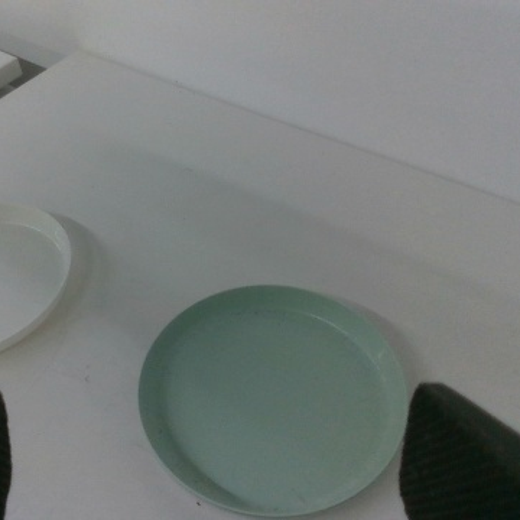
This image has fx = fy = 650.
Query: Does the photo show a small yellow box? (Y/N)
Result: N.
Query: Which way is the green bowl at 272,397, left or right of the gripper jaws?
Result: Right.
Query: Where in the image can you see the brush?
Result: No brush in view.
